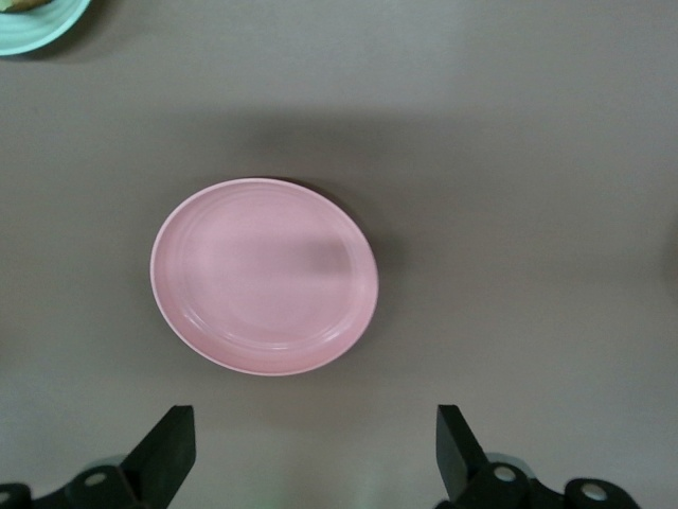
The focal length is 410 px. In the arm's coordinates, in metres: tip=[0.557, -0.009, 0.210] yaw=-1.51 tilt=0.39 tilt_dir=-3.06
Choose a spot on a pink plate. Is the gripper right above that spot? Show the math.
Pink plate: pixel (265, 270)
Spot straight below the gripper: (327, 218)
Offset right in the picture ≈ -0.058 m
Offset up in the picture ≈ -0.052 m
Picture right, in the arm's axes = (cos(yaw), sin(yaw)) = (cos(-1.51), sin(-1.51)) = (0.061, -0.998)
Picture up, in the arm's axes = (-sin(yaw), cos(yaw)) = (0.998, 0.061)
Move = offset right * picture right + offset up * picture up = -0.058 * (0.061, -0.998) + (-0.052) * (0.998, 0.061) = (-0.055, 0.055) m
Target = tip + move = (0.557, -0.009) + (-0.055, 0.055) = (0.502, 0.046) m
Distance to move = sqrt((-0.055)^2 + 0.055^2) = 0.078 m
Lined up (within 0.02 m)? 0.078 >= 0.02, so no
